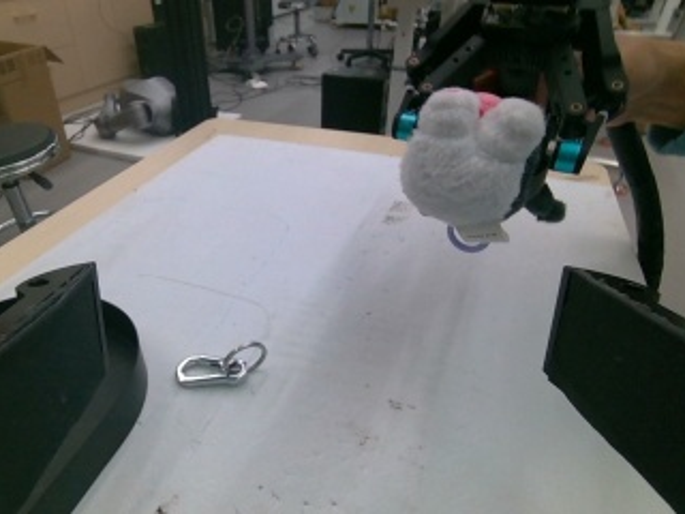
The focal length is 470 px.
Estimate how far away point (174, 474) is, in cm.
25.3
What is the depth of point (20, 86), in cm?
196.0
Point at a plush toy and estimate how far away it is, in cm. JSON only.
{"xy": [478, 133], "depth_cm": 18.6}
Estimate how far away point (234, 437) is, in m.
0.27
